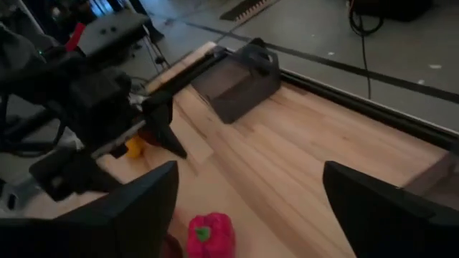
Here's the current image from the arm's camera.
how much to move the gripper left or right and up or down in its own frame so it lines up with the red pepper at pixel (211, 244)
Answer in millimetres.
left 38 mm, then down 193 mm
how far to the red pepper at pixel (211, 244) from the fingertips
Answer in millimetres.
242 mm
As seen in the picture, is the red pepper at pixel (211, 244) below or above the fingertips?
below
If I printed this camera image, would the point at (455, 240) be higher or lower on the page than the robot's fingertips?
lower
